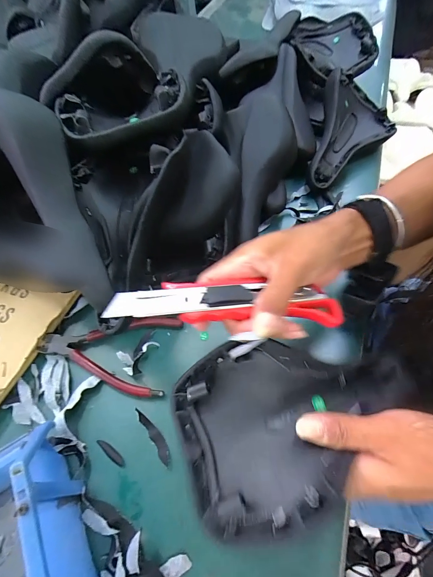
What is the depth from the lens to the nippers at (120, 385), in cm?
29.8
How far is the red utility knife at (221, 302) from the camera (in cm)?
20.7
